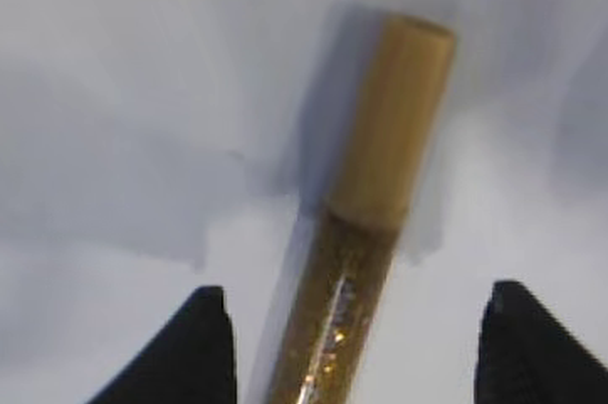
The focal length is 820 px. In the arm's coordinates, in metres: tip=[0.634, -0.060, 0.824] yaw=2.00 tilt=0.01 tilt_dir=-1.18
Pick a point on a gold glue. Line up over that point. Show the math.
Gold glue: at (341, 336)
Spot straight below the gripper: (350, 248)
Offset right in the picture ≈ -0.001 m
Offset up in the picture ≈ -0.017 m
Picture right, in the arm's axes = (cos(yaw), sin(yaw)) = (cos(2.00), sin(2.00)) = (-0.416, 0.909)
Picture up, in the arm's axes = (-sin(yaw), cos(yaw)) = (-0.909, -0.416)
Move = offset right × picture right + offset up × picture up = -0.001 × (-0.416, 0.909) + (-0.017) × (-0.909, -0.416) = (0.016, 0.006) m
Goal = tip + move = (0.634, -0.060) + (0.016, 0.006) = (0.650, -0.054) m
Length of the move = √(0.016² + 0.006²) = 0.017 m
Lined up already (within 0.02 m)? 0.017 < 0.02, so yes
